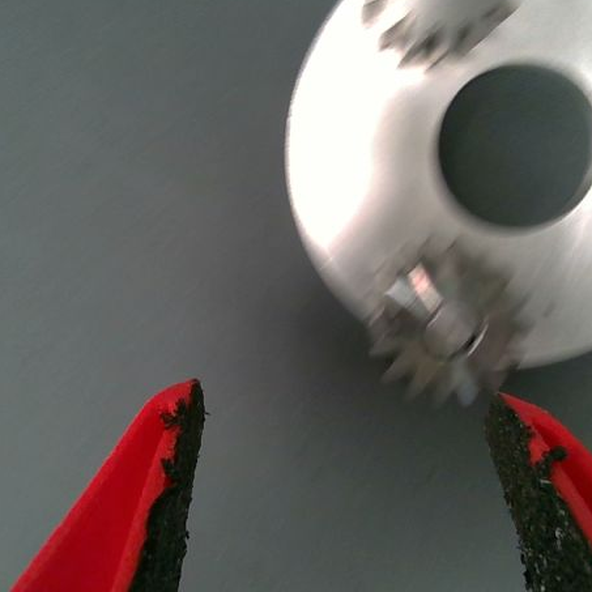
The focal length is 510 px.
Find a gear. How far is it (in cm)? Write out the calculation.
Position in the image: (434, 11)
Edges: (363, 15), (509, 15)
Apparent size = 509 - 363 = 146 px
Real size ~ 3.9 cm
Depth = focal length * real size / apparent size = 510 * 3.9 / 146 = 13.6 cm
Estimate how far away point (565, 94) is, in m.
0.142
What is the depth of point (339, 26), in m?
0.138
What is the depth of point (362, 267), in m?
0.153
